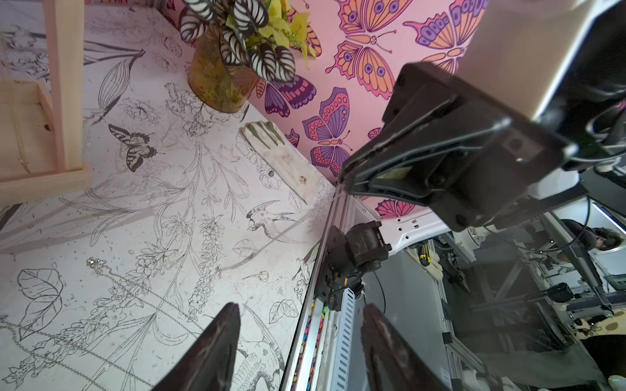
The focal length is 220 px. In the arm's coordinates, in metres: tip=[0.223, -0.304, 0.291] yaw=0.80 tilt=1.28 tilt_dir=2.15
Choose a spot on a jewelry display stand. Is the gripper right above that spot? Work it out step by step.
Jewelry display stand: at (42, 168)
Going straight down, the gripper lands at: (160, 372)
Offset right in the picture ≈ -0.219 m
Offset up in the picture ≈ 0.186 m
Picture right, in the arm's axes = (cos(yaw), sin(yaw)) = (cos(0.80), sin(0.80)) = (0.697, 0.717)
Picture up, in the arm's axes = (-sin(yaw), cos(yaw)) = (-0.717, 0.697)
Move = offset right × picture right + offset up × picture up = -0.219 × (0.697, 0.717) + 0.186 × (-0.717, 0.697) = (-0.286, -0.027) m
New position = tip + move = (0.223, -0.304) + (-0.286, -0.027) = (-0.063, -0.331) m
Distance to move = √((-0.286)² + (-0.027)²) = 0.287 m
Lined up (within 0.02 m)? 0.287 ≥ 0.02, so no
